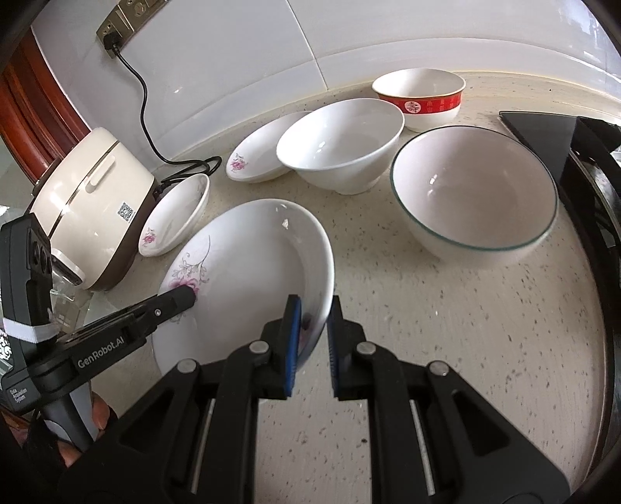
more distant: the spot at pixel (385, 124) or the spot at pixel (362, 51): the spot at pixel (362, 51)
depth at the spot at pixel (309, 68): 28 cm
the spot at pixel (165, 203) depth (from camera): 35 cm
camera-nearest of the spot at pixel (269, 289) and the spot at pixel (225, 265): the spot at pixel (269, 289)
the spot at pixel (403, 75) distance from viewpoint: 24 cm
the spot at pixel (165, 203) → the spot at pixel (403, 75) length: 42 cm
